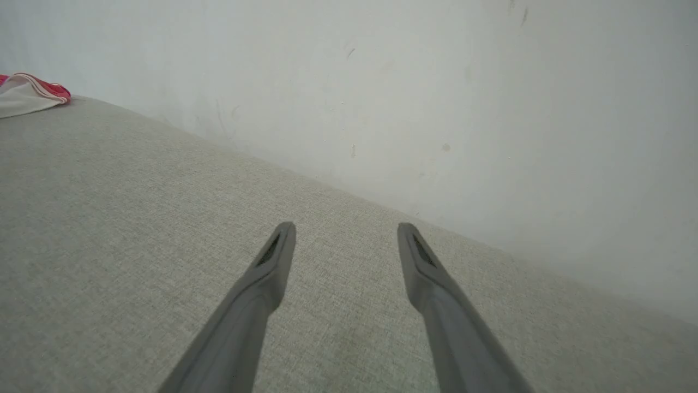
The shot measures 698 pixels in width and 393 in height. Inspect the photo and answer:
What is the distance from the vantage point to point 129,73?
555 millimetres

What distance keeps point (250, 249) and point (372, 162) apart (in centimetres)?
25.3

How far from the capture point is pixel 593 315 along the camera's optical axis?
200mm

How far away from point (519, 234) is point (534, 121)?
0.15 meters

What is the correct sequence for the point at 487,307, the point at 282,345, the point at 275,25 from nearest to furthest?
the point at 282,345 → the point at 487,307 → the point at 275,25

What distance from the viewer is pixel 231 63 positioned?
431 millimetres

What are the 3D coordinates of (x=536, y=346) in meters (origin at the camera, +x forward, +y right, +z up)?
(0.164, 0.119, -0.095)

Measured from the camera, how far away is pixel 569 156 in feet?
0.95

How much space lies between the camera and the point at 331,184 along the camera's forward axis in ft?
1.48

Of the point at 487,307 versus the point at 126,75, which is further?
the point at 126,75

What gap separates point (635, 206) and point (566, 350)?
0.743ft

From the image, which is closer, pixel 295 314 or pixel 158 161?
pixel 295 314

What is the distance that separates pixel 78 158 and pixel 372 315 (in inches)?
12.06

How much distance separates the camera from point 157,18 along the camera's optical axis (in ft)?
1.49

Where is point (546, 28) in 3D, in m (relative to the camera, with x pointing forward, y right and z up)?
(0.249, 0.191, 0.160)

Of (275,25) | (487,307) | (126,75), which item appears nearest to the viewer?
(487,307)

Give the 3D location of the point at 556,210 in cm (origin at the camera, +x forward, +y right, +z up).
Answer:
(31.9, 25.3, -1.9)

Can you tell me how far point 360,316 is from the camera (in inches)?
6.20

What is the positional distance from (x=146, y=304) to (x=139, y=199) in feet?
0.35

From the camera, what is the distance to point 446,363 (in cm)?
6.0

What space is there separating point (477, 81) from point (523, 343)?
0.26 meters

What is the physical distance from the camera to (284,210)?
0.776ft

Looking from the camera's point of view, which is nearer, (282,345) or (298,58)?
(282,345)
